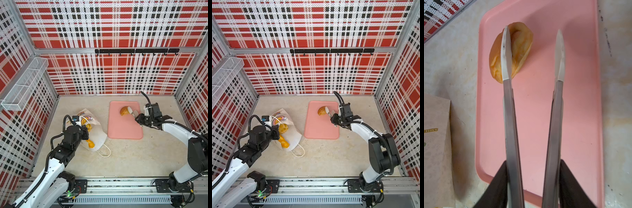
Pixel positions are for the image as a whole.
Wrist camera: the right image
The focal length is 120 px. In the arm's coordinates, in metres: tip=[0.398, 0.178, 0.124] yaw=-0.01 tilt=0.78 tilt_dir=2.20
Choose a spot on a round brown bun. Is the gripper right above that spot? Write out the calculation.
Round brown bun: pixel (520, 49)
Going straight down, the gripper lands at: (530, 168)
Error right in the image ≈ -0.045 m
Error up in the image ≈ 0.134 m
Image right, in the arm's axes = (cos(yaw), sin(yaw)) = (cos(-0.01), sin(-0.01)) = (1.000, -0.010)
Image up, in the arm's axes = (-sin(yaw), cos(yaw)) = (0.010, 1.000)
Move = error right * image right + error up * image up = -0.045 * (1.000, -0.010) + 0.134 * (0.010, 1.000) = (-0.044, 0.134) m
Target = tip + move = (0.398, 0.178) + (-0.044, 0.134) = (0.354, 0.312) m
Distance to move = sqrt((-0.044)^2 + 0.134^2) = 0.141 m
Lined up (within 0.02 m)? 0.141 >= 0.02, so no
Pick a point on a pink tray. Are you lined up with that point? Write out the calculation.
Pink tray: pixel (534, 117)
Going straight down, the gripper lands at: (530, 168)
Error right in the image ≈ -0.054 m (measured parallel to the ground, though from here the point appears right of the landing spot)
Error up in the image ≈ 0.039 m
Image right, in the arm's axes = (cos(yaw), sin(yaw)) = (cos(-0.01), sin(-0.01)) = (1.000, -0.010)
Image up, in the arm's axes = (-sin(yaw), cos(yaw)) = (0.010, 1.000)
Move = error right * image right + error up * image up = -0.054 * (1.000, -0.010) + 0.039 * (0.010, 1.000) = (-0.054, 0.040) m
Target = tip + move = (0.398, 0.178) + (-0.054, 0.040) = (0.344, 0.218) m
Distance to move = sqrt((-0.054)^2 + 0.040^2) = 0.067 m
Lined up (within 0.02 m)? 0.067 >= 0.02, so no
